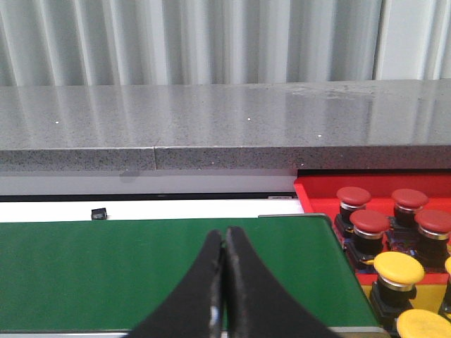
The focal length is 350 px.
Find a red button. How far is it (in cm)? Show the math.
Pixel: (368, 221)
Endpoints: (351, 221), (388, 221)
Apparent size = 388 − 351 = 37 px
True size ≈ 3.6 cm
Depth = focal length × true size / apparent size = 350 × 3.6 / 37 = 34.1 cm
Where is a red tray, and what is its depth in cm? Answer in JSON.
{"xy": [315, 189], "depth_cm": 55.3}
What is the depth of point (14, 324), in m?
0.26
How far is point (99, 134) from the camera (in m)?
0.61
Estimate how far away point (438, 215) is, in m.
0.36
